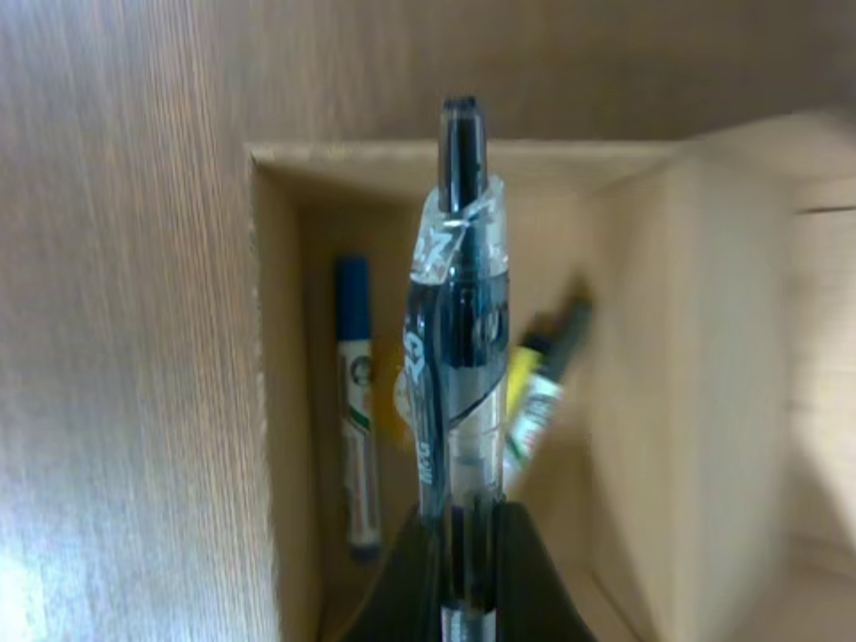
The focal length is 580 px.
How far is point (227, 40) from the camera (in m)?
0.254
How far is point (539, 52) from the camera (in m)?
0.275
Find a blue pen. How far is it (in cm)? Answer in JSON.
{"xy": [455, 332], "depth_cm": 7.4}
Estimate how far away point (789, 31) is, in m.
0.293
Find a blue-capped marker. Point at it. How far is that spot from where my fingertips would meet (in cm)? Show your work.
Where the fingertips would meet: at (471, 531), depth ~ 9.5 cm
Blue-capped marker: at (353, 314), depth ~ 25.6 cm
Forward = object depth - fingertip depth = 25.6 - 9.5 = 16.1 cm
Right of the fingertips ~ -5.2 cm
Down from the fingertips ~ -3.7 cm
Straight-line distance = sqrt(forward**2 + right**2 + down**2) = sqrt(16.1**2 + (-5.2)**2 + (-3.7)**2) = 17.3 cm
